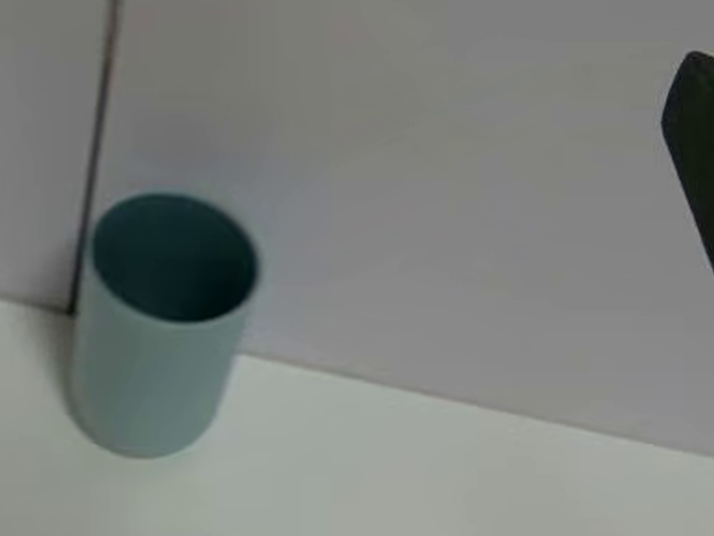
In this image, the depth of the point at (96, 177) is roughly 51.2 cm.
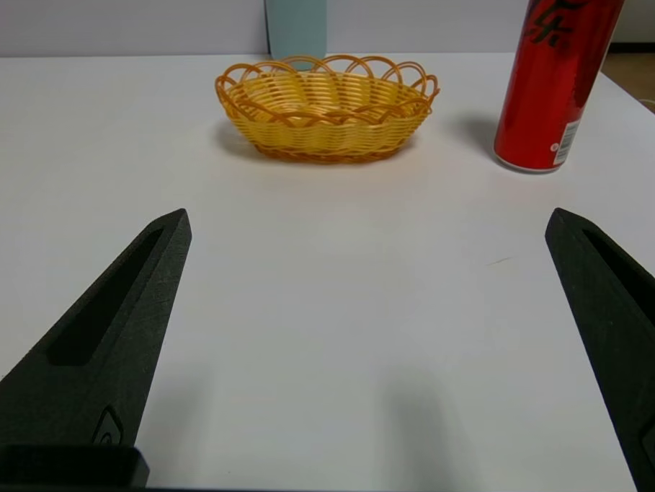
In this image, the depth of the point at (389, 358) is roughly 22.9 cm.
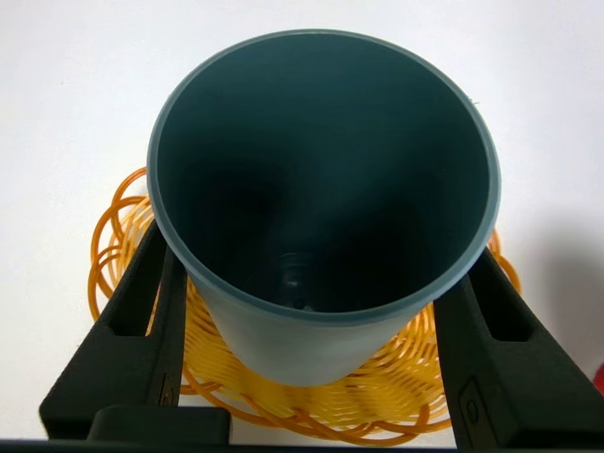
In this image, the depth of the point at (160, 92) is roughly 28.4 cm.
